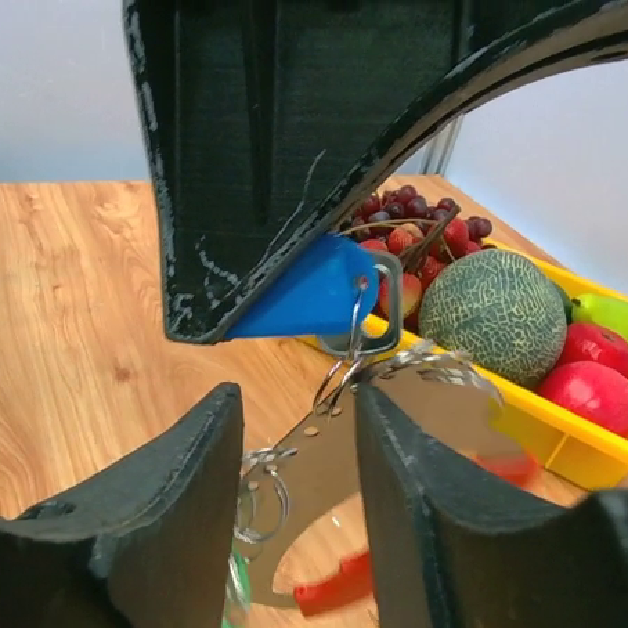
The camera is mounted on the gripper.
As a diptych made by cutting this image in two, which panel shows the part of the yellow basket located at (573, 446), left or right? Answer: Right
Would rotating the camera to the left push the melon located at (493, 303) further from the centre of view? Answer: Yes
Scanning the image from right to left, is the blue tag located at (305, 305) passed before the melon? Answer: No
